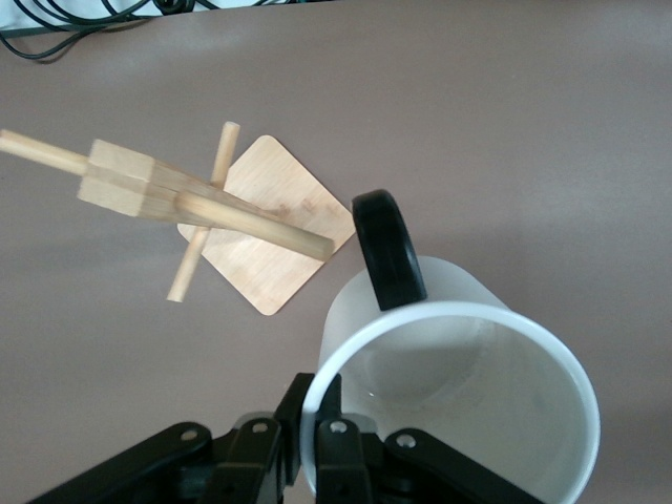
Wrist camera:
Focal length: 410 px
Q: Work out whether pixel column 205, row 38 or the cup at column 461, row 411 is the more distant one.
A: pixel column 205, row 38
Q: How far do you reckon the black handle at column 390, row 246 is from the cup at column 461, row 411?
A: about 11.0 cm
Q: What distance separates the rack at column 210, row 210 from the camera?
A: about 19.8 cm
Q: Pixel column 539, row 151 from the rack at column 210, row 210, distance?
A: about 44.3 cm
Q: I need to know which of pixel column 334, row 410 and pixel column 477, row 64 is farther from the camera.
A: pixel column 477, row 64
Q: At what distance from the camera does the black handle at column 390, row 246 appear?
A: about 12.3 cm
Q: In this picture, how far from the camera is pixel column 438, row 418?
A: about 19.5 cm
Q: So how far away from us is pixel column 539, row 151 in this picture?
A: about 49.8 cm
